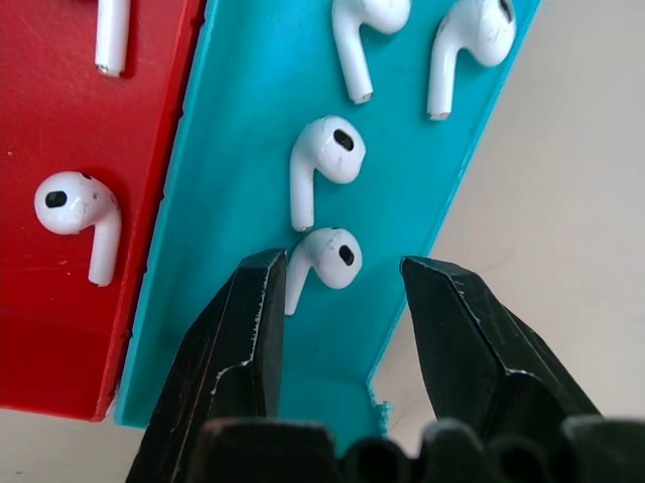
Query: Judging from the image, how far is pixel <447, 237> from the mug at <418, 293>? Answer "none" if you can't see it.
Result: none
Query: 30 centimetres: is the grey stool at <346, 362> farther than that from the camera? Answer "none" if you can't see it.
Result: none
